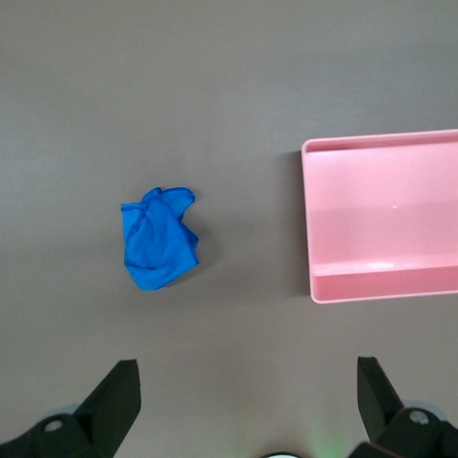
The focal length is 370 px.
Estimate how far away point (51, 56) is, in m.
0.579
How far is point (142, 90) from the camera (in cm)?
58.9
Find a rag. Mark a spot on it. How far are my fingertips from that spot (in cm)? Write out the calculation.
Where the fingertips would meet: pixel (248, 364), depth ≈ 16.4 cm
Rag: pixel (160, 239), depth ≈ 60.0 cm
Forward = object depth - fingertip depth = 60.0 - 16.4 = 43.6 cm
Right of the fingertips ≈ -17.2 cm
Down from the fingertips ≈ -4.4 cm
Straight-line distance = sqrt(forward^2 + right^2 + down^2) = sqrt(43.6^2 + (-17.2)^2 + (-4.4)^2) = 47.1 cm
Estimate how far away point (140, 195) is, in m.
0.621
